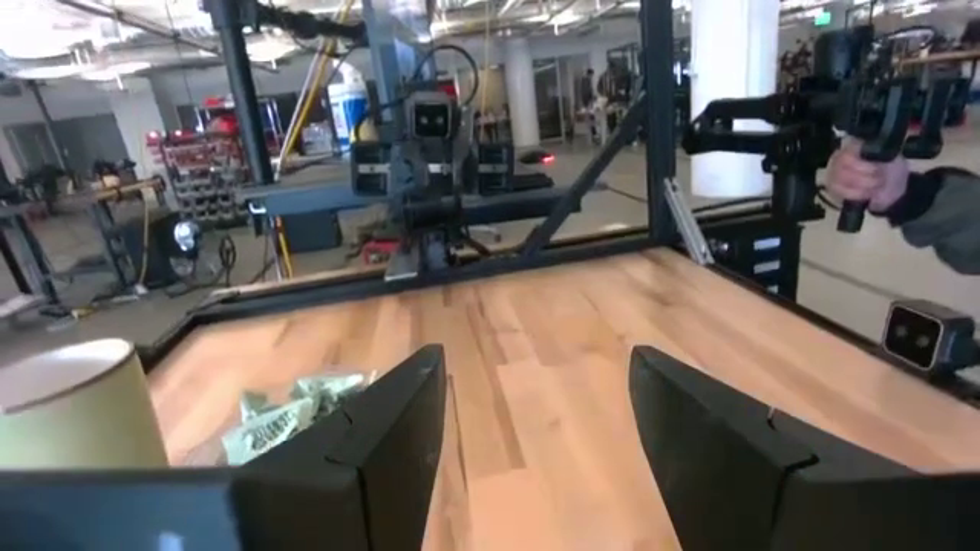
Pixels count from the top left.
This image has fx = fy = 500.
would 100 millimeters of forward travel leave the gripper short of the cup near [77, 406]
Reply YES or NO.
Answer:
YES.
